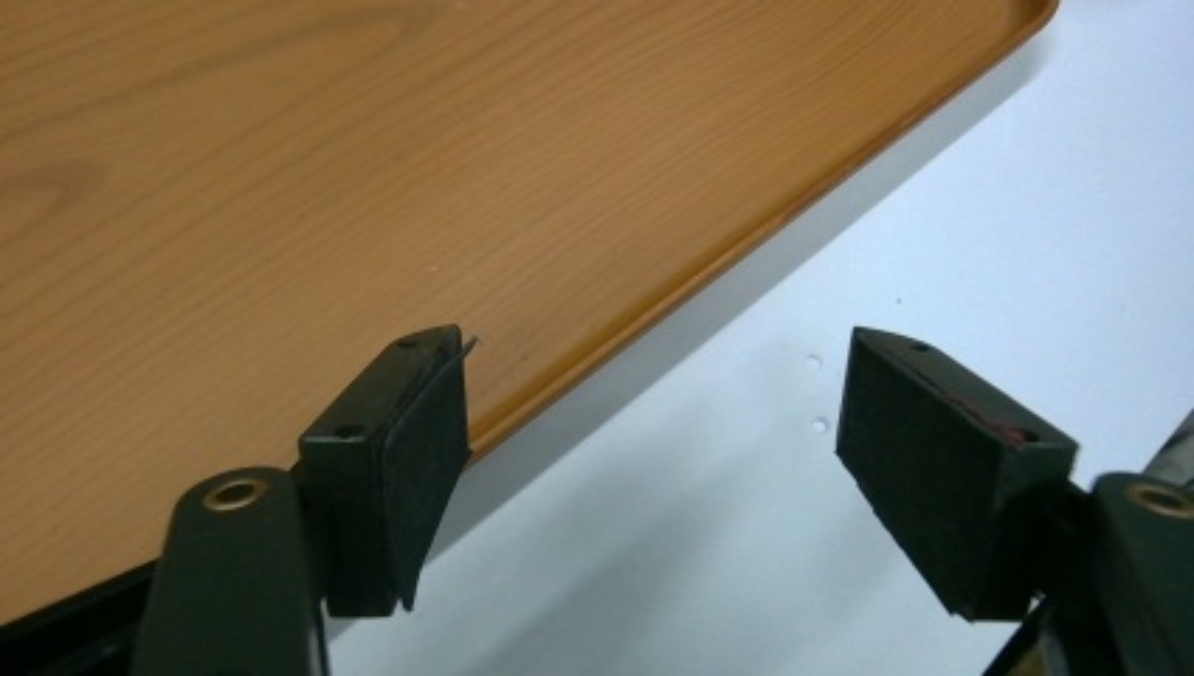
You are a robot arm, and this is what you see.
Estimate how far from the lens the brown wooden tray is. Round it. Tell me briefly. 15 centimetres, roughly.
